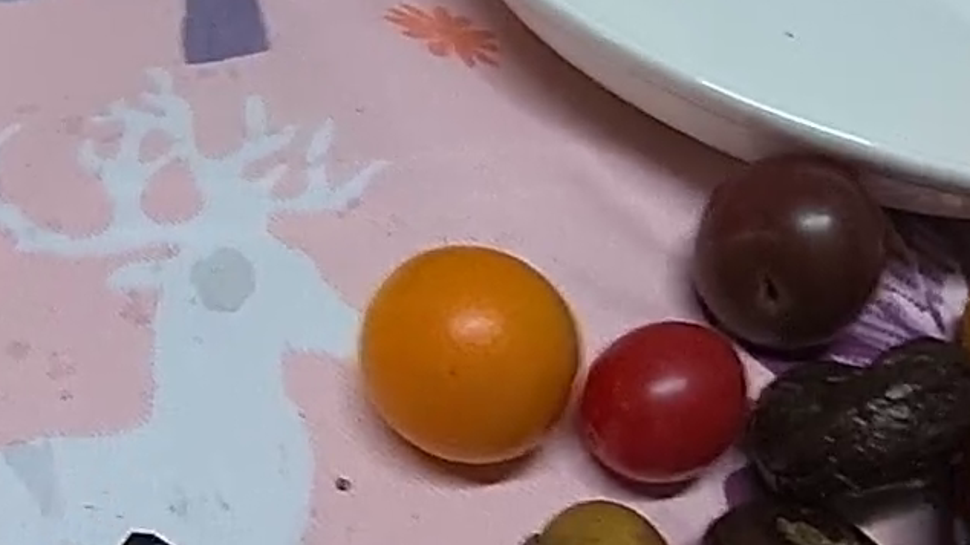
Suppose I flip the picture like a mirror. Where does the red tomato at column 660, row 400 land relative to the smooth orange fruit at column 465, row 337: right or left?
Left
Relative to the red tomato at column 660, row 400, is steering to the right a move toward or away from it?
Toward
